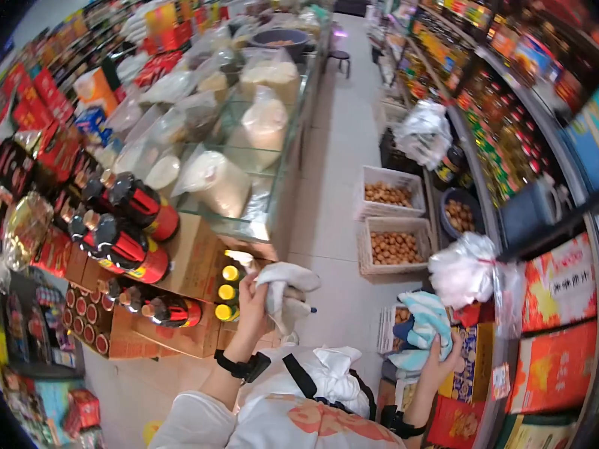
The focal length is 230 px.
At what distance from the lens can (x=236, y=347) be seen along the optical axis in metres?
0.355

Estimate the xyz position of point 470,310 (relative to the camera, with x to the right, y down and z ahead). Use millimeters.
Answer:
(694, 355, 698)

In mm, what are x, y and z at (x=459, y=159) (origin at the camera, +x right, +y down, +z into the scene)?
(852, -349, 980)

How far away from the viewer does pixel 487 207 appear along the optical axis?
640 mm

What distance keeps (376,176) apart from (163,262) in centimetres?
147.7

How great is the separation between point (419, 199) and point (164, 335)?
5.773ft

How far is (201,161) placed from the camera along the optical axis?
0.731 meters

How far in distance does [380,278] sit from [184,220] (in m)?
1.196

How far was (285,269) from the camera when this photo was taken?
0.455 m

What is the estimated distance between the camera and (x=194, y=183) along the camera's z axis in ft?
2.293

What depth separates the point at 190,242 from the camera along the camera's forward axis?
2.008 feet

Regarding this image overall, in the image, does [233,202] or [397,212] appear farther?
[397,212]

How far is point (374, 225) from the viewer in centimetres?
153.8

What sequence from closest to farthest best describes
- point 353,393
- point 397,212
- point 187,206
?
point 353,393 → point 187,206 → point 397,212

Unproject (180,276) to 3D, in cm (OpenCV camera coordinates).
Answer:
(-33.2, 14.4, 57.0)

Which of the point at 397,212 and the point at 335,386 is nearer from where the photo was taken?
the point at 335,386

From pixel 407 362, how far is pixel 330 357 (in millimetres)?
198

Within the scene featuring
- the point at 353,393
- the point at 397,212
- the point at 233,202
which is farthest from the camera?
the point at 397,212

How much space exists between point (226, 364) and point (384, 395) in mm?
1204

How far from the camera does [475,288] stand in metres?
0.595

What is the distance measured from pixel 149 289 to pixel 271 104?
81.0 cm

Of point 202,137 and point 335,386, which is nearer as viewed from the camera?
point 335,386

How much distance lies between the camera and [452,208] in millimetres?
1049
